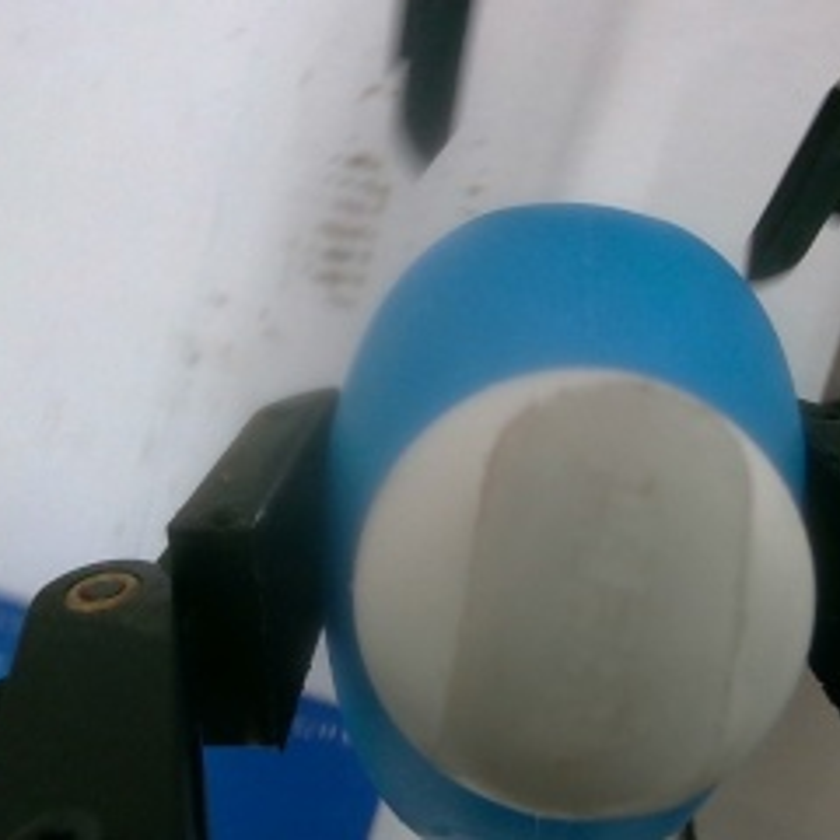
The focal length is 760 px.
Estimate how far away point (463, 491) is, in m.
0.068
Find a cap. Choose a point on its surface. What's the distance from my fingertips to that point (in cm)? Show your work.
Where the fingertips would meet: pixel (534, 471), depth: about 11.4 cm
Cap: pixel (586, 586), depth: about 6.7 cm
Ahead = object depth - fingertip depth = 6.7 - 11.4 = -4.7 cm
Right of the fingertips: about 0.1 cm
Down from the fingertips: about 0.7 cm
Straight-line distance = sqrt(ahead^2 + right^2 + down^2) = sqrt((-4.7)^2 + 0.1^2 + 0.7^2) = 4.8 cm
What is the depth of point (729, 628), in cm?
6.8
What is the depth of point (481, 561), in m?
0.068
